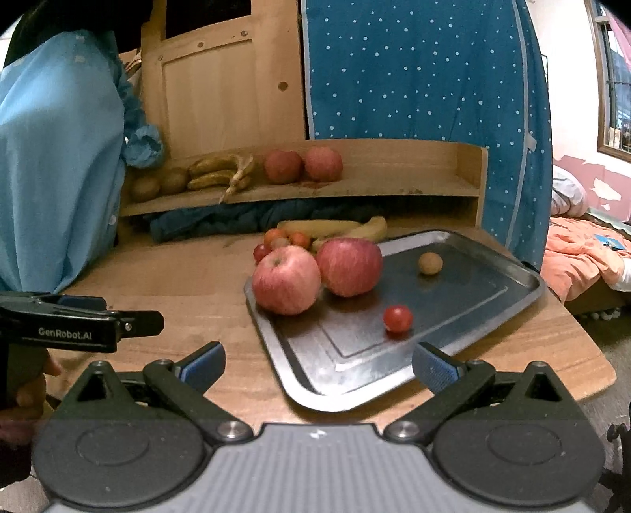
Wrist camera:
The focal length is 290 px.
Relative to the camera, pixel (533, 286) sits at a depth of 26.4 cm.
Relative to the camera, pixel (206, 86) sits at a depth of 46.4 cm.
Relative to the camera, pixel (546, 266) sits at a depth of 90.9 cm.
Relative to the camera, pixel (545, 317) sits at a depth of 22.8 cm.
Relative to the camera, pixel (398, 30) sits at a depth of 37.5 cm.
